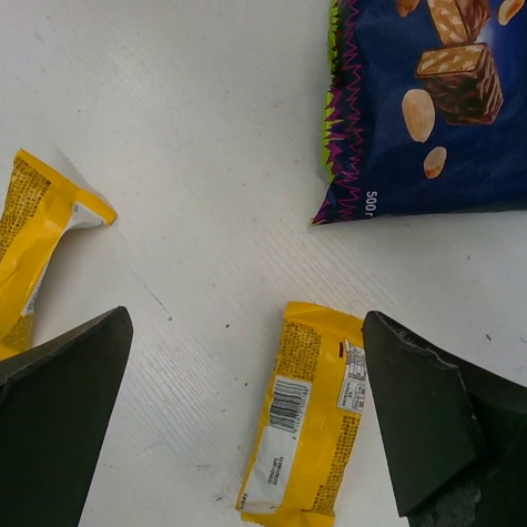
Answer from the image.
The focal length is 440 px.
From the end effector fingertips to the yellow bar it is 12.6 cm.
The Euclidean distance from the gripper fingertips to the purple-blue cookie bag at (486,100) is 17.9 cm.
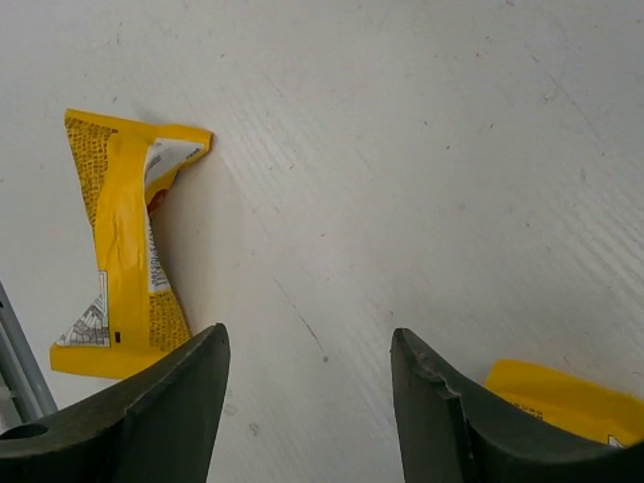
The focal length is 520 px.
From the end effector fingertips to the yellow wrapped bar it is 10.9 cm.
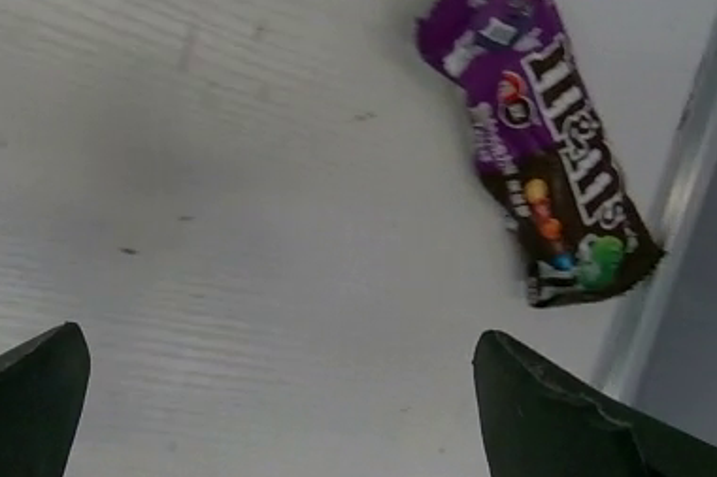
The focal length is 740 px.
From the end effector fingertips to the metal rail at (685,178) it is 22.2 cm.
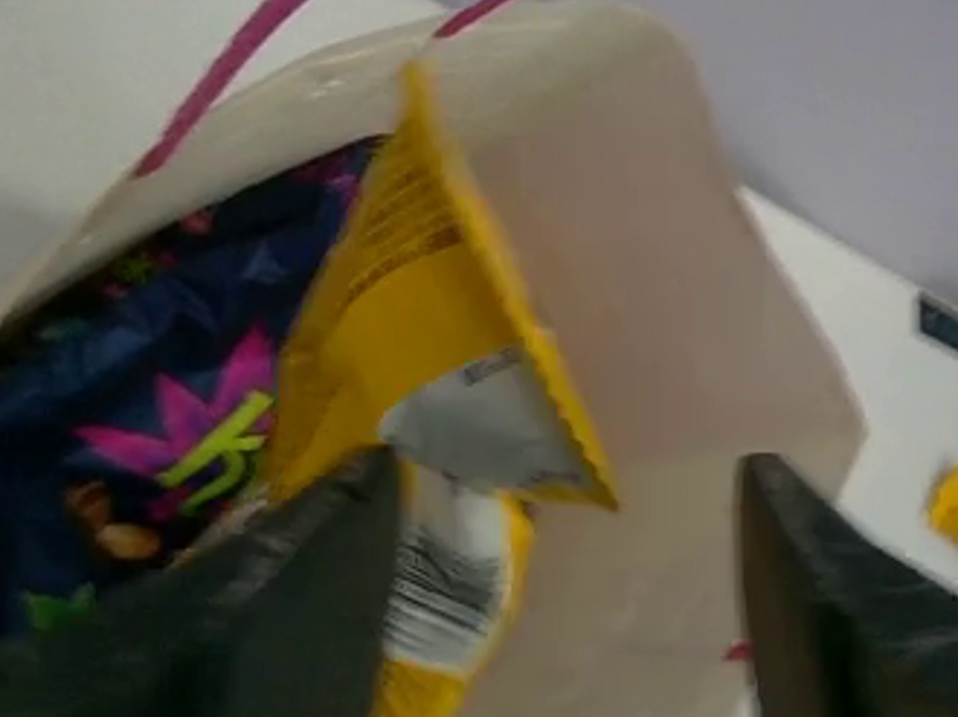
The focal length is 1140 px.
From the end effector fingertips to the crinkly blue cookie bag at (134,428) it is 19.9 cm.
